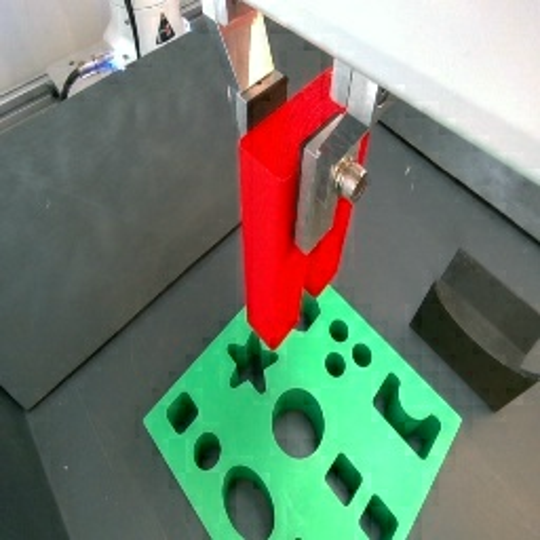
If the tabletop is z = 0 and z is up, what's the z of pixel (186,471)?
Its height is 50 millimetres.
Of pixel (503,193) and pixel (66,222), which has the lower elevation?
It's pixel (503,193).
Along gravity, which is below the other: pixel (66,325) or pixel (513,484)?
It's pixel (513,484).
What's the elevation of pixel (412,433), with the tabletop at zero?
It's 16 millimetres up.
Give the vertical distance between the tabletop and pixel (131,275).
Its height is 35 millimetres.
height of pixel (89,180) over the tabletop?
Its height is 118 millimetres.
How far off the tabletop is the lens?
The camera is at 382 millimetres.
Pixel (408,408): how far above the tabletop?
Its height is 50 millimetres.
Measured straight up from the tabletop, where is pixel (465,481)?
It's 0 millimetres up.
